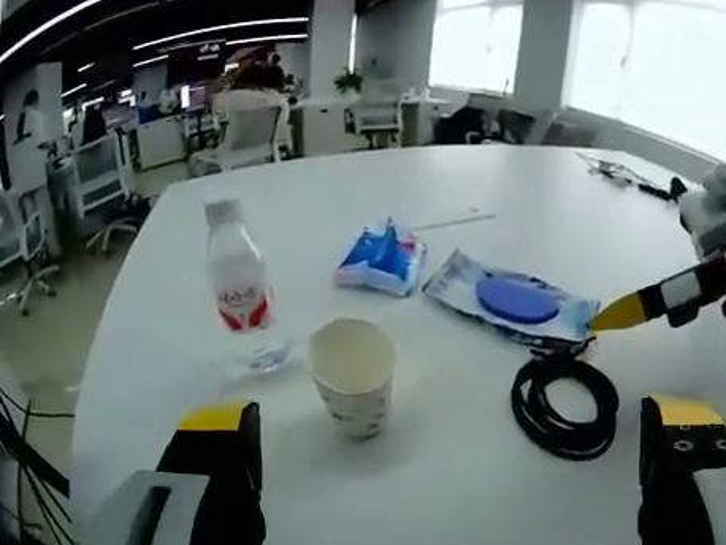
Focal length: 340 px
Estimate depth: point x=338, y=149. Use cm. Use a full sentence.
Point x=338, y=149 lies at roughly 316.8 cm from the camera.
Tell me the distance from the camera to point x=159, y=335. Use cm. Use a full sentence.
Point x=159, y=335 has a depth from the camera of 37.1 cm.
Need depth of point x=210, y=159 from the camera. Use cm. Use a full sentence.
The estimated depth of point x=210, y=159 from the camera is 184.2 cm.
Could you estimate how far point x=352, y=306 is from the camera (cm)? Use a full sentence.
The depth of point x=352, y=306 is 40.8 cm.
